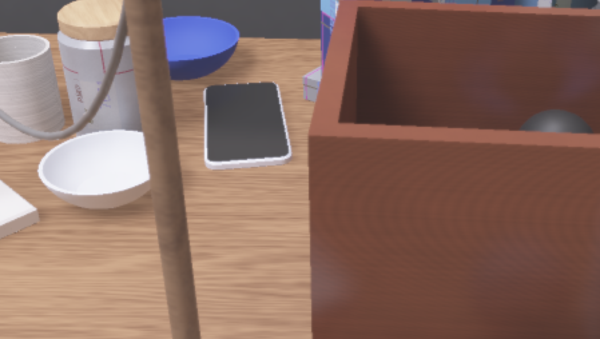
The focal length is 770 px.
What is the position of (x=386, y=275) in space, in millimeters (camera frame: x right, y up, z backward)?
(48, -59, -430)

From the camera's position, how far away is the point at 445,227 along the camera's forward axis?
0.408 m

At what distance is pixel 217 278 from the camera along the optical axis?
56.1 centimetres

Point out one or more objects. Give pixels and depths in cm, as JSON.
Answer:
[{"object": "bowl", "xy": [98, 170], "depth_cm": 67.6}]

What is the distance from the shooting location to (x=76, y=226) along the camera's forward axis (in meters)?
0.620

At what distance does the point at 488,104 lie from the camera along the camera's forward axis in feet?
1.872

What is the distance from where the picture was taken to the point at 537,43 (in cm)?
54.0

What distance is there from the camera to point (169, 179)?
328 millimetres

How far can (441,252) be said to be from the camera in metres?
0.418

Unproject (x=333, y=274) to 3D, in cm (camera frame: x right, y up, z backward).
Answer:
(1.9, -5.8, -43.4)

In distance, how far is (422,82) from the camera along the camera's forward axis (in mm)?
568
